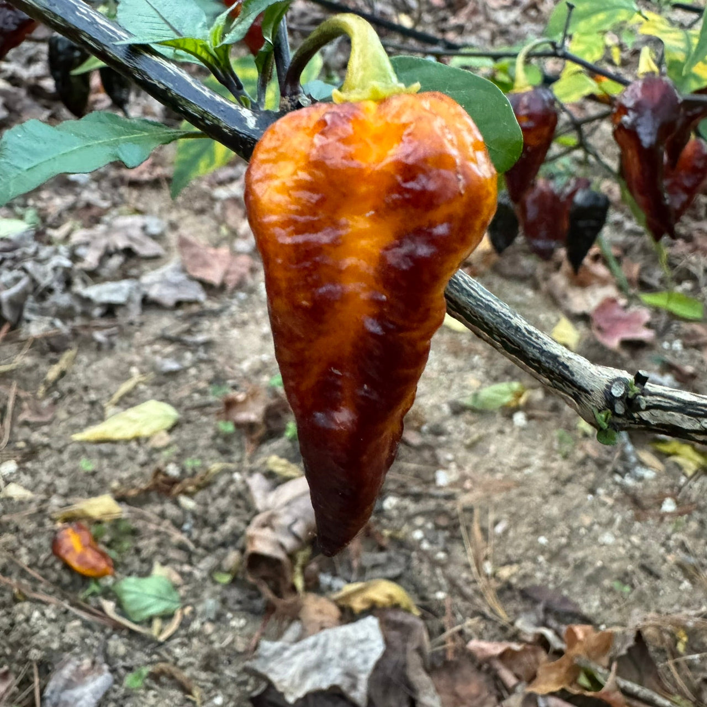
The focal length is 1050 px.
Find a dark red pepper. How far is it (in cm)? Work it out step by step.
Pixel: (648, 146)
Edge pixels: (644, 78), (657, 239)
Span in pixels = sqrt((657 - 644)^2 + (239 - 78)^2) = 162 px
Physical span: about 4.8 cm
Distance from the camera = focal length * physical span / span in pixels = 1050 * 4.8 / 162 = 31.1 cm
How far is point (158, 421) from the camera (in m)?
0.39
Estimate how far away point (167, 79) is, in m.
0.19
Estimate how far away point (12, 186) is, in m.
0.19
